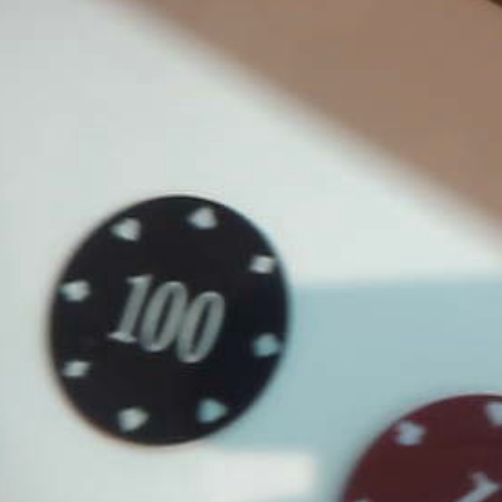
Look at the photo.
Prompt: Estimate depth: the black chip. No need to be exact.
Response: 5 in

